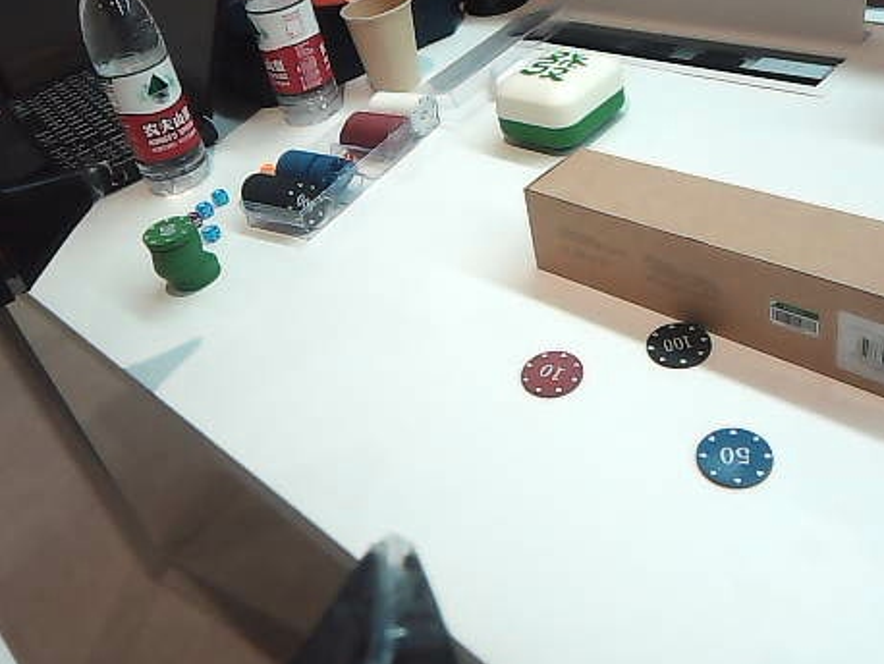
Query: Would the left arm have the shorter reach to the blue chip @ (732, 458), if arms stood at the photo's left and right edges?
Result: no
Query: Printed on a clear overhead transparency and flipped over, which side of the red chip @ (552, 371) would the blue chip @ (732, 458) show up on, left or right?
Result: left
Query: Once the picture is rotated 180 degrees, which would have the larger top-origin y pixel value, the blue chip @ (732, 458) or the black chip @ (678, 346)?
Result: the black chip
